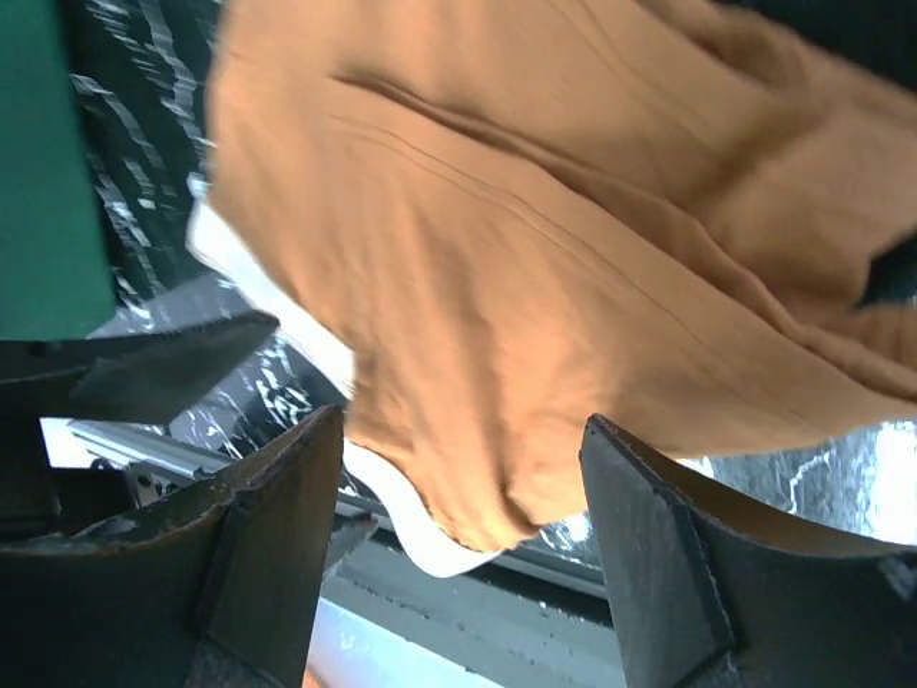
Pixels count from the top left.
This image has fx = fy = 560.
Measured sideways from the fingers, the position of the brown underwear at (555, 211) is 3 cm to the right.
The along-axis distance from the fingertips to the brown underwear works out to 5 cm.
